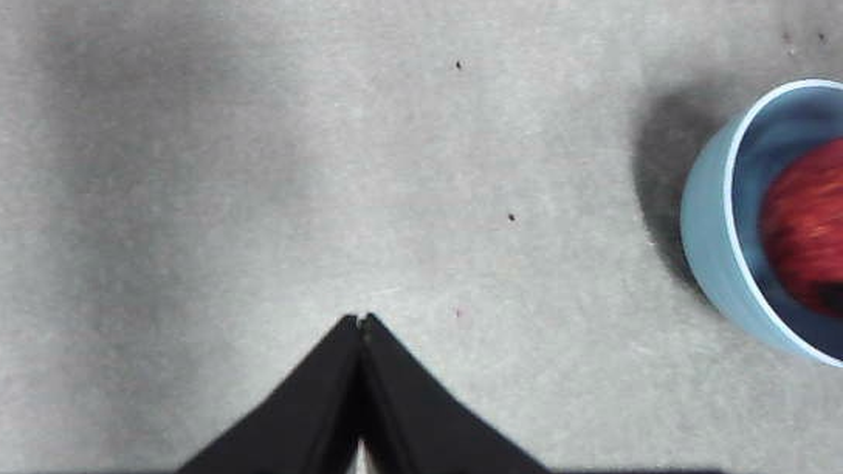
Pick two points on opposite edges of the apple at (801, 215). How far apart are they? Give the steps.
Real span ≈ 6.4 cm
Edges: (801, 157), (801, 302)
Span in the image = 302 - 157 = 145 px
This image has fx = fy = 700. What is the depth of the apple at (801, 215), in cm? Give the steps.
Depth = focal length × real span / span in the image = 700 × 6.4 / 145 = 30.9 cm
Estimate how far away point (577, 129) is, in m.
0.326
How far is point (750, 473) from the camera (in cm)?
31.2
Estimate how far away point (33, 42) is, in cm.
27.0
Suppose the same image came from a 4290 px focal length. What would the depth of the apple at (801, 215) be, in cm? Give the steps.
Depth = focal length × real span / span in the image = 4290 × 6.4 / 145 = 189.4 cm
